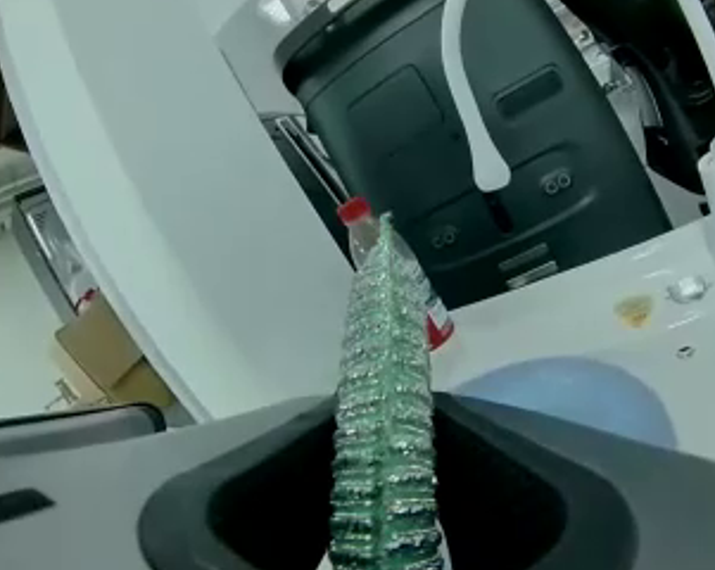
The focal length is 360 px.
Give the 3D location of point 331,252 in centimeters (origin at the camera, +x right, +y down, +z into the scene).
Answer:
(-4.2, -5.0, 56.5)

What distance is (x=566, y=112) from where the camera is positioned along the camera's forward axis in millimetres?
499

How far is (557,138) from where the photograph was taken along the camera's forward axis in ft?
1.707

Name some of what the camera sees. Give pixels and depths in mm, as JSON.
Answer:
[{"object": "green scrubber", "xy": [388, 461], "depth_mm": 69}]

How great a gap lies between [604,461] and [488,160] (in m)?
0.251

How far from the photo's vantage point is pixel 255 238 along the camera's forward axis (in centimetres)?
46.2

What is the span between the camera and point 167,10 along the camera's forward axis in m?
0.414

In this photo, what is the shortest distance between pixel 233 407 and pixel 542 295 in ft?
1.427

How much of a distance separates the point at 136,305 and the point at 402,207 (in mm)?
487

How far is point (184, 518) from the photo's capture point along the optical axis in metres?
0.050

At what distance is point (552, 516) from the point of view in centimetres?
5.2

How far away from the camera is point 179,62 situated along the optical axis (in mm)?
421

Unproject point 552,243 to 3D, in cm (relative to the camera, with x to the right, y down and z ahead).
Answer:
(35.5, -6.7, 59.6)

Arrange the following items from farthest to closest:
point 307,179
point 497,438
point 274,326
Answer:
point 307,179, point 274,326, point 497,438

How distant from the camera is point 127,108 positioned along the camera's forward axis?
355 mm

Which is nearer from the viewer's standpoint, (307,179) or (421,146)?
(421,146)

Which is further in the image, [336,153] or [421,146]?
[336,153]

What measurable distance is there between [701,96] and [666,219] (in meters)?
0.272
